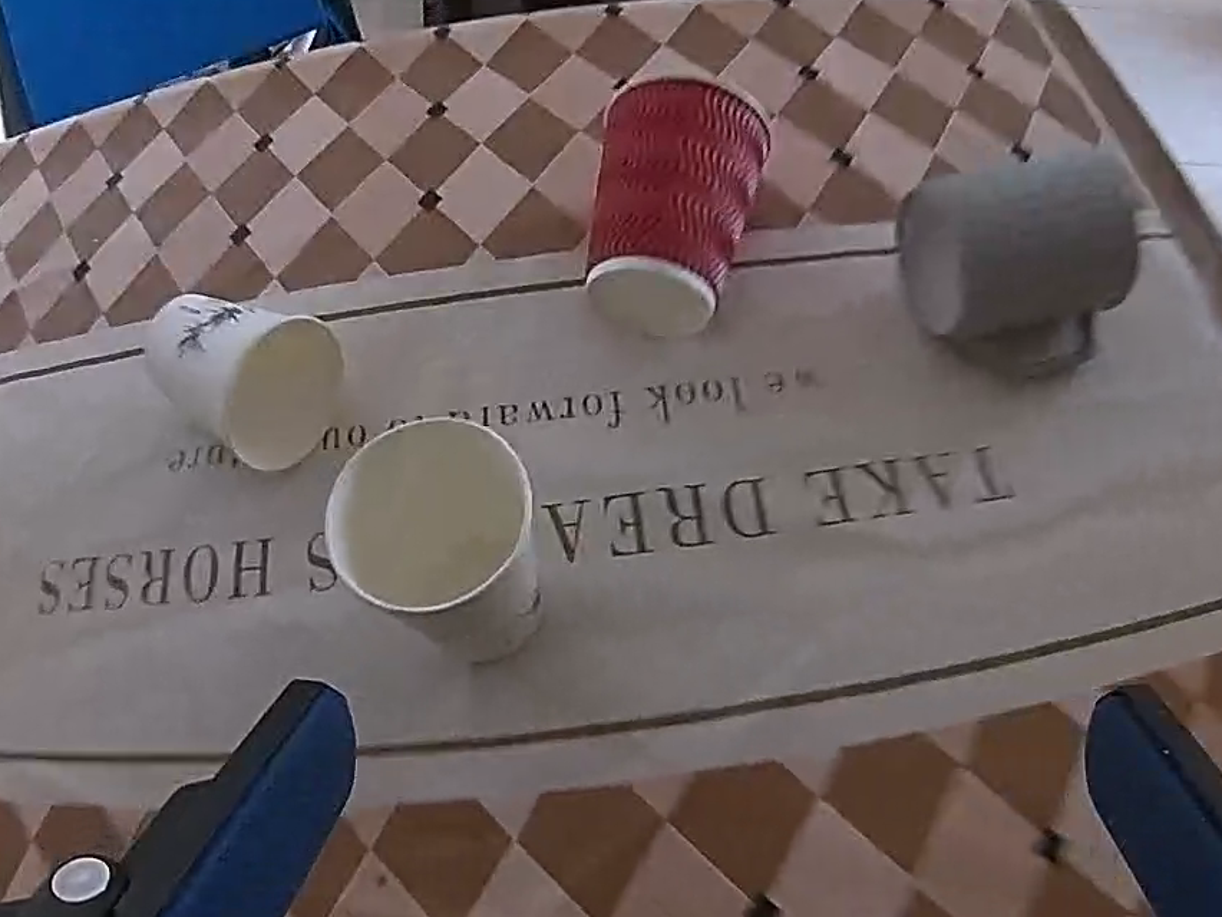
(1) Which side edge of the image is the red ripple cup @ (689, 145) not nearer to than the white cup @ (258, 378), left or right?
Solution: left
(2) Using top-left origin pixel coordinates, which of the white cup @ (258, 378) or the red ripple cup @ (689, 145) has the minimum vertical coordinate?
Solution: the red ripple cup
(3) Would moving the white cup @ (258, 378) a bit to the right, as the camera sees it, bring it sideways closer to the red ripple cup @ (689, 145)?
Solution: yes
